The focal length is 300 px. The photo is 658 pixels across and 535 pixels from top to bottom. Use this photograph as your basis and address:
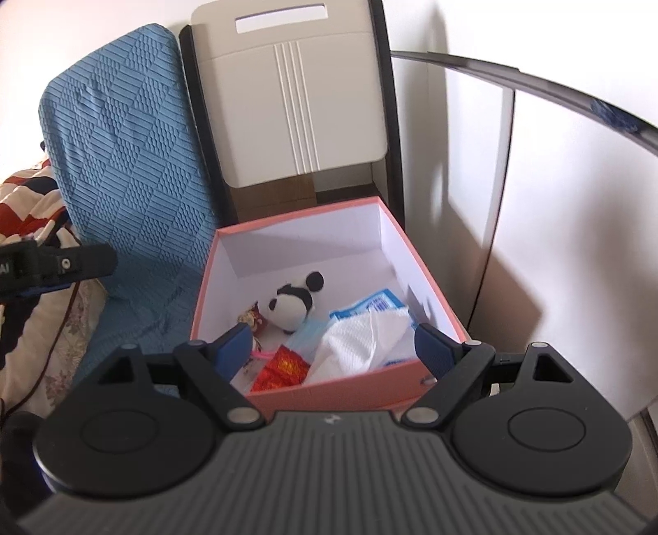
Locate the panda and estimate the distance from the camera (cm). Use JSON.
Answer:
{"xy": [290, 305], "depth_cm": 45.2}

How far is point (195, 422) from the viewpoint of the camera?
0.050 m

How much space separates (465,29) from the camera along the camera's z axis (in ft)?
1.240

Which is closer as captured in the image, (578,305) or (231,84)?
(578,305)

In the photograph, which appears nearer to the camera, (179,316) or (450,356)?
(450,356)

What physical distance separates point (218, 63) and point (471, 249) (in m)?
0.552

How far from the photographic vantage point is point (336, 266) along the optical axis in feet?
1.914

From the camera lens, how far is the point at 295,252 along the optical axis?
1.896 feet

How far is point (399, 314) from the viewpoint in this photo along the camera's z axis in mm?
375

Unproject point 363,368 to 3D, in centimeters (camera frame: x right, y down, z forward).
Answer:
(3.4, 13.1, 32.8)

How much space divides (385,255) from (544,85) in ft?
1.368

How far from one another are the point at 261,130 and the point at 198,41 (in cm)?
19.8

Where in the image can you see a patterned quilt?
[29, 214]

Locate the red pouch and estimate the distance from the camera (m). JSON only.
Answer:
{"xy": [282, 368], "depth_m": 0.372}

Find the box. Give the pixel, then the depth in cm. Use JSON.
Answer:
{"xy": [428, 280], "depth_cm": 37.1}

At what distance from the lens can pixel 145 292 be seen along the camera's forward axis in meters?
0.577

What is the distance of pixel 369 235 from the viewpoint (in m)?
0.584

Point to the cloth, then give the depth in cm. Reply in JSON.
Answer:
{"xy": [362, 342], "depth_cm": 35.9}

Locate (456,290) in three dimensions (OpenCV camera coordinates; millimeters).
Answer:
(272, 83, 633)

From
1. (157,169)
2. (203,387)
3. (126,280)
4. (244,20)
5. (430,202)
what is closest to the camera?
(203,387)

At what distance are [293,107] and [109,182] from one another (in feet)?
1.268

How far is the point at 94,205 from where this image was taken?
482mm
